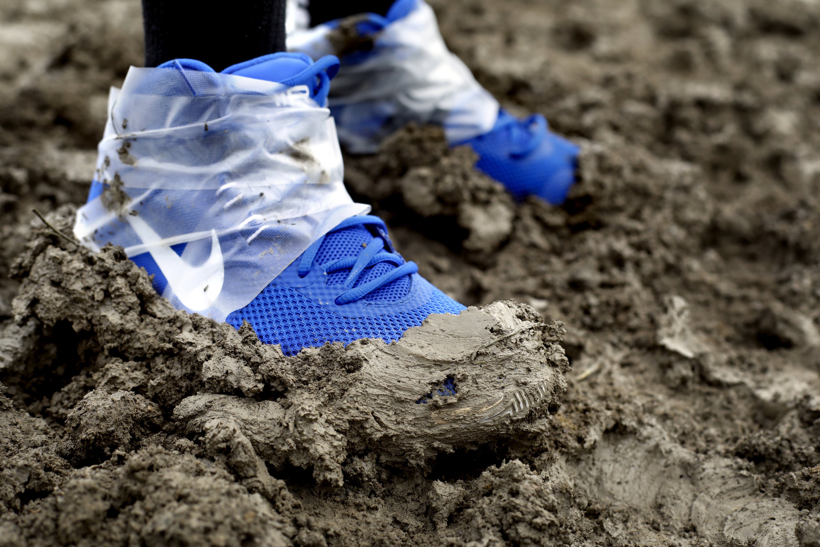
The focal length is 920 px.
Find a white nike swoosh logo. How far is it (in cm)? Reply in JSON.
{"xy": [183, 272], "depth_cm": 50.3}
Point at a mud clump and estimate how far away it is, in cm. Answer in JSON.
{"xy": [434, 188], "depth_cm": 65.4}
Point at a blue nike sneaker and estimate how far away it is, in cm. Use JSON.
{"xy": [248, 204], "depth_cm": 50.1}
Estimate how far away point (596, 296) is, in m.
0.616
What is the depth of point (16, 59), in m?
0.808
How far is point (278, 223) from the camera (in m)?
0.505
